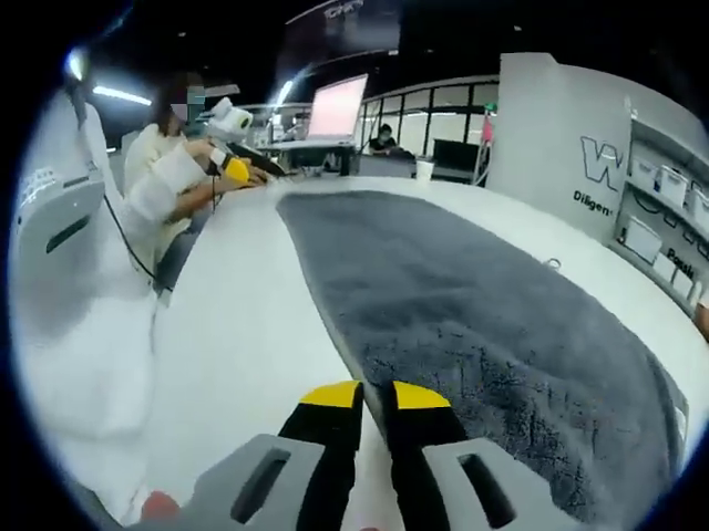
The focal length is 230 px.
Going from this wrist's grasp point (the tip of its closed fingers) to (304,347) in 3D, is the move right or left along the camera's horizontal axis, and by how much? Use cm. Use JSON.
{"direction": "left", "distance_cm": 5.3}

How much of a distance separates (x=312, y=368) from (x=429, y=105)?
5139 millimetres

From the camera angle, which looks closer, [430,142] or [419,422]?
[419,422]

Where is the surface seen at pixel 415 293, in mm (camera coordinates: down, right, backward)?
(16, 43, -203)

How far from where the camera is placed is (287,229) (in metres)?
0.323

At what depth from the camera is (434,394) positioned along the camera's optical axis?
3.64 inches

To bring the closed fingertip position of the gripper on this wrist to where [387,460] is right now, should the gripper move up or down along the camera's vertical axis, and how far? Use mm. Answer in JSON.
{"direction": "down", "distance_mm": 34}

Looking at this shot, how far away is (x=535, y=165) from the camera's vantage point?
1917 mm

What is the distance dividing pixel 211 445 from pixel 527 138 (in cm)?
309.6

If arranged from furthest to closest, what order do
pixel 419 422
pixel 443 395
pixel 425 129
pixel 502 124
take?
pixel 425 129, pixel 502 124, pixel 443 395, pixel 419 422

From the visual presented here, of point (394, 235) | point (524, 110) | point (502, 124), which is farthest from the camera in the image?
point (502, 124)

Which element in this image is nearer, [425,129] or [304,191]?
[304,191]

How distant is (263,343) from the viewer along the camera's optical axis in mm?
145

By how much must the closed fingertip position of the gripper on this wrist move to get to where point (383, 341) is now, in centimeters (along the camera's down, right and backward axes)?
(-1.1, 0.0, -2.6)

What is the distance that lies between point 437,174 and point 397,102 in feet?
11.482

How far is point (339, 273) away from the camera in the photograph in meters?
0.223

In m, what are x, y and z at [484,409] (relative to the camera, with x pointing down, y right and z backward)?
(0.077, 0.068, -0.106)

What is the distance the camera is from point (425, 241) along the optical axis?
310 millimetres

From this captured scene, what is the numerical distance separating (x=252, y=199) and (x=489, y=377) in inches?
21.69

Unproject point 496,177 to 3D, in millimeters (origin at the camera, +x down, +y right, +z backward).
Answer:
(-1208, 1599, -2380)

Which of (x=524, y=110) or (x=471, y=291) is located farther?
(x=524, y=110)

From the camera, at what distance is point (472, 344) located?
152 mm

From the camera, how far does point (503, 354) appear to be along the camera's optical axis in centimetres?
14.1

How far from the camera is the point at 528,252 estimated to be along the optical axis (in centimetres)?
33.3

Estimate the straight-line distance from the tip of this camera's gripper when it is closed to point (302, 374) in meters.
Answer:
0.050

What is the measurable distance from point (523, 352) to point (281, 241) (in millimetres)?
288
